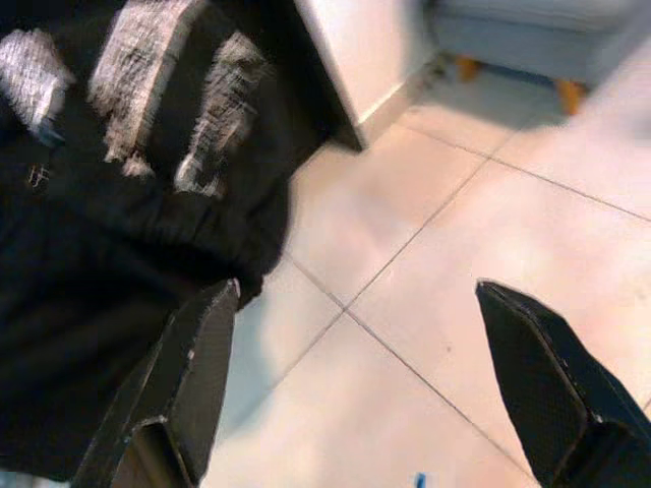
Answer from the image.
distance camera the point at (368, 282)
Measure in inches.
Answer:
approximately 38.2 inches
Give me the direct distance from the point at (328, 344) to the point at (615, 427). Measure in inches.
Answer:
approximately 34.9 inches
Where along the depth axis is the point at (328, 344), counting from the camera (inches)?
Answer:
approximately 36.5 inches
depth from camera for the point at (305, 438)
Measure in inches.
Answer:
approximately 32.8 inches
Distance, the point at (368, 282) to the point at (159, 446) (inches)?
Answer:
approximately 36.1 inches
